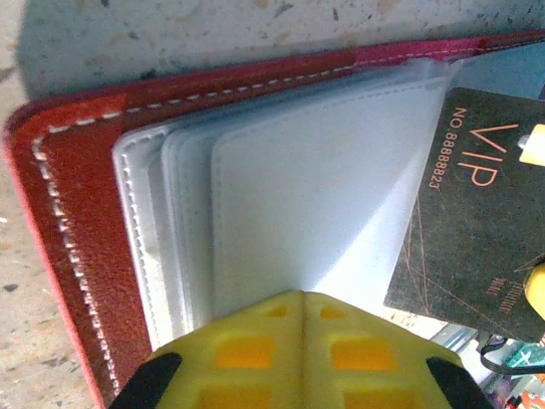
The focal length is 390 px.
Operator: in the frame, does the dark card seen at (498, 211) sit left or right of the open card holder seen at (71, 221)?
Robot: right
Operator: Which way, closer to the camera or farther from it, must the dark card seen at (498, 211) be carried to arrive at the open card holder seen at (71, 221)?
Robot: closer
